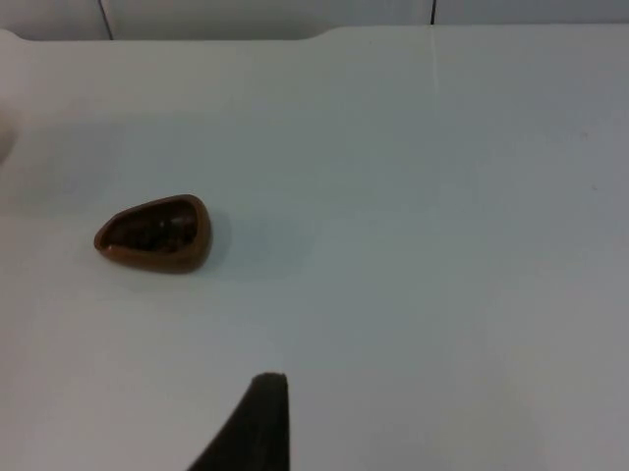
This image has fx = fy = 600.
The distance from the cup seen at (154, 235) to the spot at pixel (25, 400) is 6.3 inches.
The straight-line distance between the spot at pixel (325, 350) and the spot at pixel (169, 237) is 6.7 inches.
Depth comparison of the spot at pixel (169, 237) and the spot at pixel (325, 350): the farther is the spot at pixel (169, 237).
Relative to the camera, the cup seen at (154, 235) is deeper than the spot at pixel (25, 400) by 3.2 inches.
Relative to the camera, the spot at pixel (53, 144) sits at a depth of 23.9 inches.
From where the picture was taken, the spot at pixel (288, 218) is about 20.8 inches away.
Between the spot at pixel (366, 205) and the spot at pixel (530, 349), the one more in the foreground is the spot at pixel (530, 349).
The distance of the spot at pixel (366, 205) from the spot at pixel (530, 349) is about 7.3 inches.
